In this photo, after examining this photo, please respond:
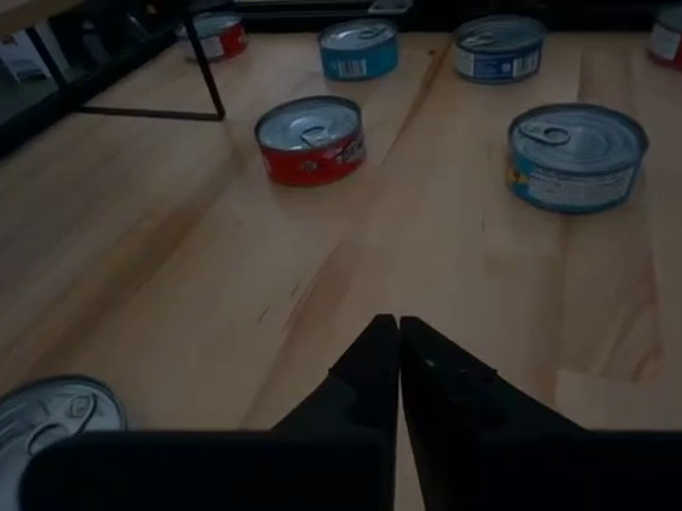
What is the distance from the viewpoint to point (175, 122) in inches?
18.45

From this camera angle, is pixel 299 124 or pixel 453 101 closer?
pixel 299 124

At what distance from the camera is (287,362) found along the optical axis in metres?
0.241

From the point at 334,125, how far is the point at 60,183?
25.3cm

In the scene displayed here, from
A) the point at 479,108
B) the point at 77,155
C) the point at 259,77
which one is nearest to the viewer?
the point at 479,108

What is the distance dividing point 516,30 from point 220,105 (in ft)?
0.960

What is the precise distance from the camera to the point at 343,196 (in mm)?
338

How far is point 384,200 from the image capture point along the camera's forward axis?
32.6cm

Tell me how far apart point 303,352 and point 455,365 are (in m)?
0.174

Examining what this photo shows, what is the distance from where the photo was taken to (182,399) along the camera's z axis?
0.773 feet

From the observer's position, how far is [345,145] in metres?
0.341

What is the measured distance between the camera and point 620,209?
0.283 meters

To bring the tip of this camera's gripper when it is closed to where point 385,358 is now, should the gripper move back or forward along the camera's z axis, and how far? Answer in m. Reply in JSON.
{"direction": "back", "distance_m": 0.028}

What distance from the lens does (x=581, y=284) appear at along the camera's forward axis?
9.73 inches

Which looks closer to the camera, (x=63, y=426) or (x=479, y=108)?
(x=63, y=426)

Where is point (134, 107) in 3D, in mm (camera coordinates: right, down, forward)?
(-226, -162, 512)

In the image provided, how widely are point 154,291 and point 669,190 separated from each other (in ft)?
1.112

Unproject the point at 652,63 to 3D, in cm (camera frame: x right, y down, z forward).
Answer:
(28.8, -17.8, 41.1)

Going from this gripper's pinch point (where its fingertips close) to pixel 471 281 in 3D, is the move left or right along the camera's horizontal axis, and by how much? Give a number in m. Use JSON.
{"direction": "right", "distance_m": 0.060}

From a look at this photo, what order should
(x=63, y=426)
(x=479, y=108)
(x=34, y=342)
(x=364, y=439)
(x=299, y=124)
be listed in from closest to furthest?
(x=364, y=439) → (x=63, y=426) → (x=34, y=342) → (x=299, y=124) → (x=479, y=108)

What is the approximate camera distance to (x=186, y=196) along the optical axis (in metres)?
0.369

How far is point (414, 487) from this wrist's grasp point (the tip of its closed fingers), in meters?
0.110

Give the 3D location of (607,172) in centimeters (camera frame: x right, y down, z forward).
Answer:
(15.7, -4.9, 26.4)

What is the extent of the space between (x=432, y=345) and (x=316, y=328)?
172 millimetres

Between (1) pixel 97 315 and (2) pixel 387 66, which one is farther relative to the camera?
(2) pixel 387 66

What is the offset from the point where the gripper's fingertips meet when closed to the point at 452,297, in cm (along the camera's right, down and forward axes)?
(4.8, 0.3, 14.6)

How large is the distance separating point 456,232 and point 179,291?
0.587ft
